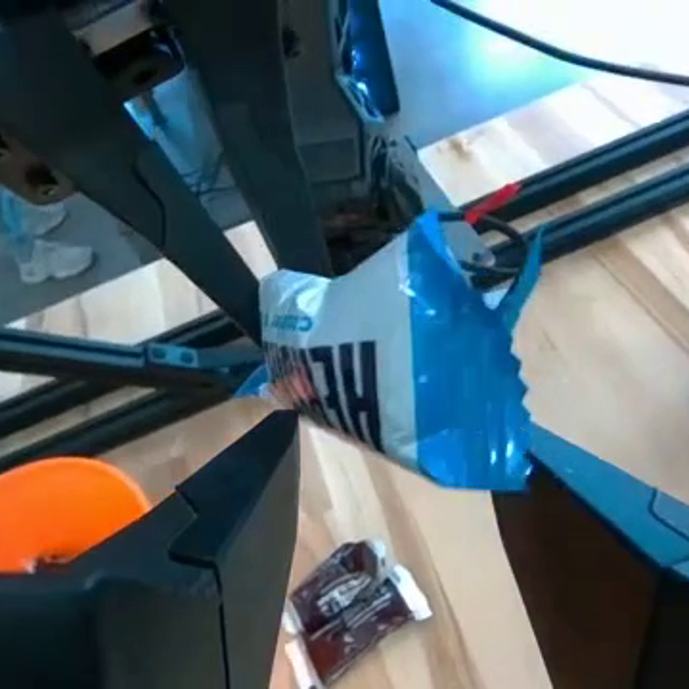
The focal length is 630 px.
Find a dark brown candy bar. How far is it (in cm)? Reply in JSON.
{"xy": [351, 571], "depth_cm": 34.2}
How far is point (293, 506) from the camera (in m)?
0.098
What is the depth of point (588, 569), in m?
0.072
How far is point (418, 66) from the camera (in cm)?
206.5
